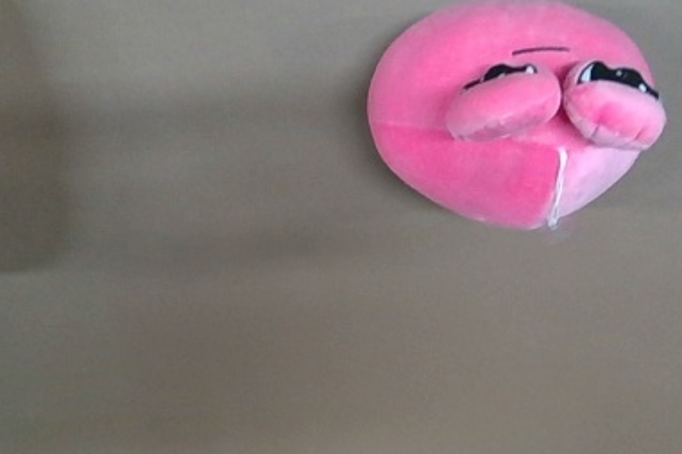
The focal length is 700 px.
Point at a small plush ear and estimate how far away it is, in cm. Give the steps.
Location: (498, 108)
Edge pixels: (445, 123), (559, 90)
Span in the image = √((559 - 445)² + (123 - 90)²) = 119 px
True span ≈ 6.0 cm
Depth = focal length × true span / span in the image = 700 × 6.0 / 119 = 35.3 cm
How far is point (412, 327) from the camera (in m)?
0.604
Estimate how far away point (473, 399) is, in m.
0.625
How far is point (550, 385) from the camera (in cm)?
61.6
